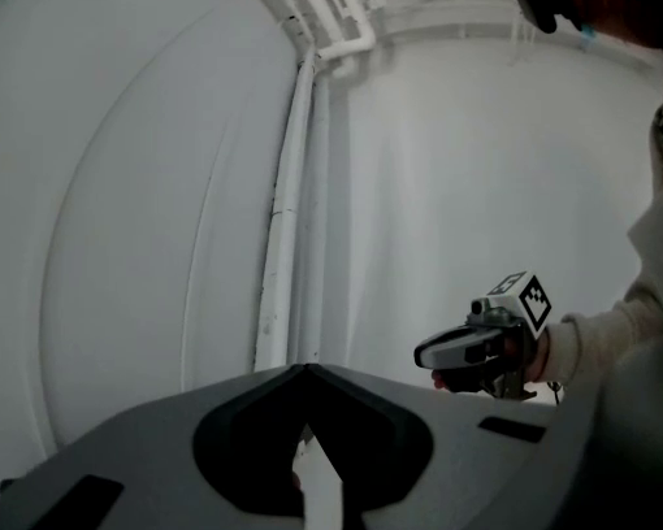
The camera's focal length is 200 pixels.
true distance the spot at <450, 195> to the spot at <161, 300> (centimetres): 116.1
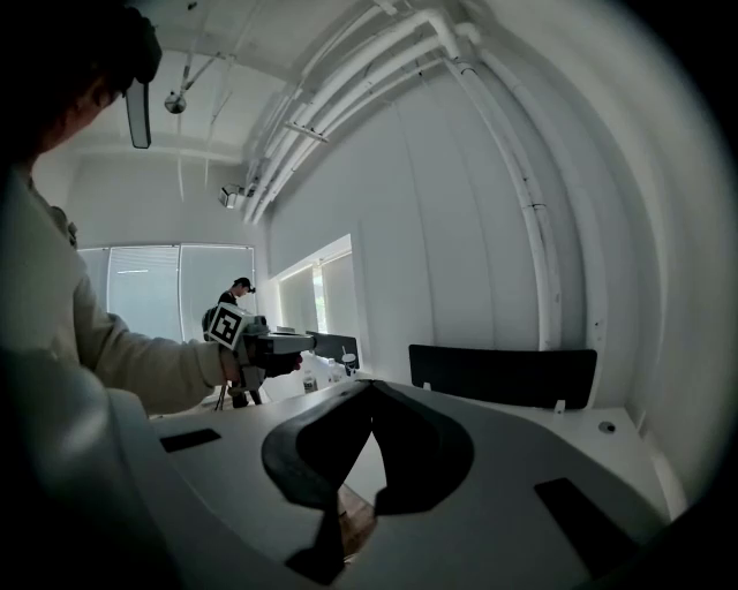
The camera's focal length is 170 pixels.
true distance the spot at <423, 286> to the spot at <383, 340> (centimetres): 43.3
